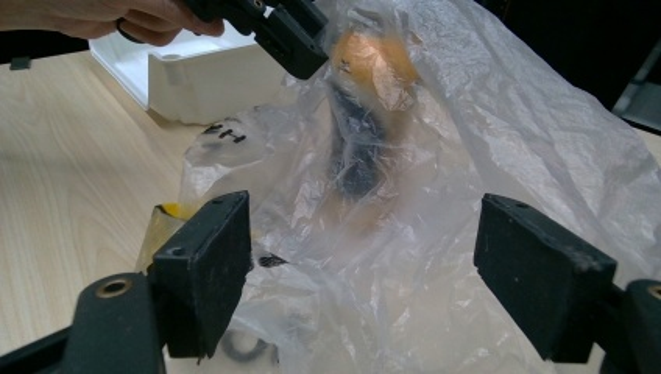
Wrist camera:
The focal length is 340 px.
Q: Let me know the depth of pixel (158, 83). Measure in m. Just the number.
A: 0.332
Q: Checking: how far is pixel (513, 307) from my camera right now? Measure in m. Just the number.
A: 0.083
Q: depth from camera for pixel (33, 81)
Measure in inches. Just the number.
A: 17.8
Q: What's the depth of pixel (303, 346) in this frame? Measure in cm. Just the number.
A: 18.3
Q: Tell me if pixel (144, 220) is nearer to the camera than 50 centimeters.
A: yes
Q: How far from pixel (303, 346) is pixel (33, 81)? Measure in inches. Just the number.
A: 20.6
